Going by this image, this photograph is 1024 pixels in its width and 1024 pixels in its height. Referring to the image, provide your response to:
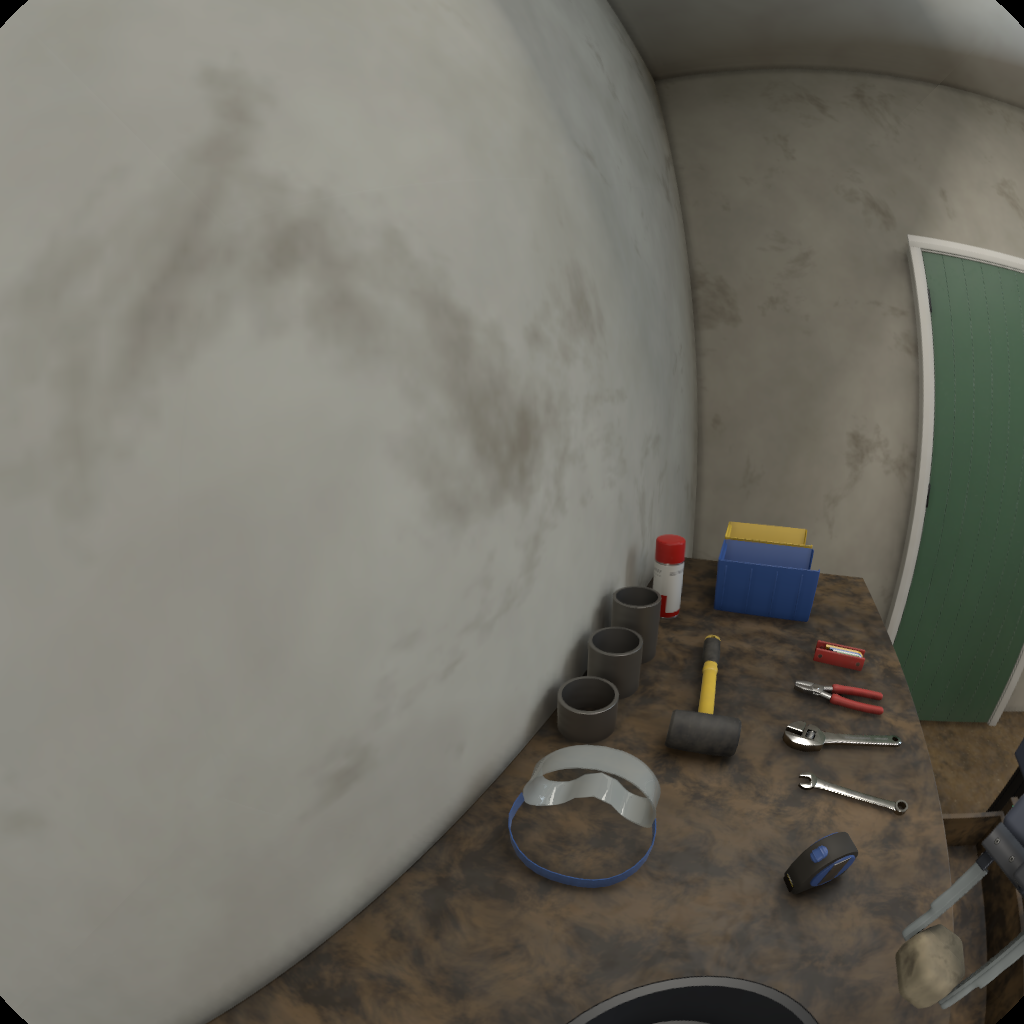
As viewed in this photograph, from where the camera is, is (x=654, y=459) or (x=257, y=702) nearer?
(x=257, y=702)

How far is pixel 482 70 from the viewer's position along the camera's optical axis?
0.316 metres

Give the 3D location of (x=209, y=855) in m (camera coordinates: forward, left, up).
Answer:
(0.171, 0.210, -0.239)

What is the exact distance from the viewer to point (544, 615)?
557mm

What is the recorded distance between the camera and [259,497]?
0.223 meters

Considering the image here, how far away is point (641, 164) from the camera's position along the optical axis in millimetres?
879

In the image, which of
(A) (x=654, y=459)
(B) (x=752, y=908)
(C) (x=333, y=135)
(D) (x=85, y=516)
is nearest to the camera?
(D) (x=85, y=516)

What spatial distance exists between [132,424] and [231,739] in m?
0.198

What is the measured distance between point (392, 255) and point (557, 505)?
37.0cm

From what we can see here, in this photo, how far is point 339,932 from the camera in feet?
0.818

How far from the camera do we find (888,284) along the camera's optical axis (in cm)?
101.9

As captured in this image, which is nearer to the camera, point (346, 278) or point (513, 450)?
point (346, 278)

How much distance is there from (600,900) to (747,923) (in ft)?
0.517

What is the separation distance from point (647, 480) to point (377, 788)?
0.838m

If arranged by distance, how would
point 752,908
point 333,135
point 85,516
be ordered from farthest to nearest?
point 752,908, point 333,135, point 85,516

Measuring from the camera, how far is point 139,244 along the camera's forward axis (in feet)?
0.423

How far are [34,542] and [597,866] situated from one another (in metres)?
0.539

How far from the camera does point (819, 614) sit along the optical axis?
0.778m

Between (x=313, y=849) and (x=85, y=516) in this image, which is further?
(x=313, y=849)

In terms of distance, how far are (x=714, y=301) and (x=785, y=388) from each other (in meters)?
0.454

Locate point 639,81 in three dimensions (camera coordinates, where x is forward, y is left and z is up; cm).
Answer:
(95.0, -47.8, 161.3)

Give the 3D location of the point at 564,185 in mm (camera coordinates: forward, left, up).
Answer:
(507, -79, 493)

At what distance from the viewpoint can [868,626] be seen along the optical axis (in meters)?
0.686
